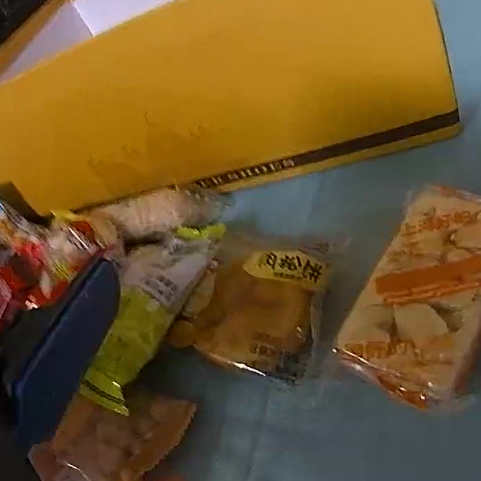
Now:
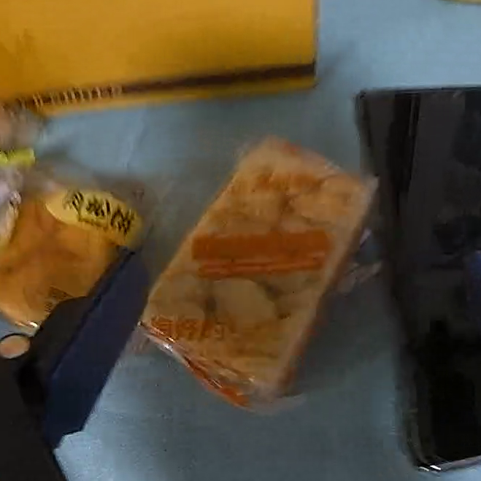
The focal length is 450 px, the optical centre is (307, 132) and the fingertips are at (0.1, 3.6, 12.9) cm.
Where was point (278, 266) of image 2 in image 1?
[447, 289]
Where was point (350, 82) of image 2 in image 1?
out of view
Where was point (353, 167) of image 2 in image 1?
out of view
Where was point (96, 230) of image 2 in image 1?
[290, 281]
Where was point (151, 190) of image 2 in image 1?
[333, 243]
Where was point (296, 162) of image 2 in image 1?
[454, 201]
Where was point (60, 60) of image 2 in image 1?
[231, 142]
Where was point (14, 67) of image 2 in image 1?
[191, 153]
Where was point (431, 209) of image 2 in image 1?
out of view
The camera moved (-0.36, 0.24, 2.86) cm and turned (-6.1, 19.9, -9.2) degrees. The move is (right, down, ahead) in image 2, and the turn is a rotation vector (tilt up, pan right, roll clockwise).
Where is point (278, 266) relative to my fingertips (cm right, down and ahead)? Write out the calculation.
Match in image 1: (447, 289)
Lens distortion: too large to triangulate
Estimated depth ≈ 12.4 cm
Right of the camera = (x - centre x) × depth / focal length = (278 - 307) × 12.4 / 450 = -0.8 cm
Down from the camera = (y - centre y) × depth / focal length = (266 - 132) × 12.4 / 450 = 3.7 cm
Offset = (right, down, depth) - fingertips = (-0.8, 3.7, 12.4) - (0.1, 3.6, 12.9) = (-0.9, 0.1, -0.5) cm
Between the fingers? yes
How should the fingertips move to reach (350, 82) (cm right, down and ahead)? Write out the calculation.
Match in image 1: out of view, so can't triangulate
Estimated depth ≈ 21.8 cm
Right of the camera = (x - centre x) × depth / focal length = (350 - 307) × 21.8 / 450 = 2.1 cm
Down from the camera = (y - centre y) × depth / focal length = (82 - 132) × 21.8 / 450 = -2.4 cm
Offset = (right, down, depth) - fingertips = (2.1, -2.4, 21.8) - (0.1, 3.6, 12.9) = (2.0, -6.0, 8.9) cm
Between the fingers? no
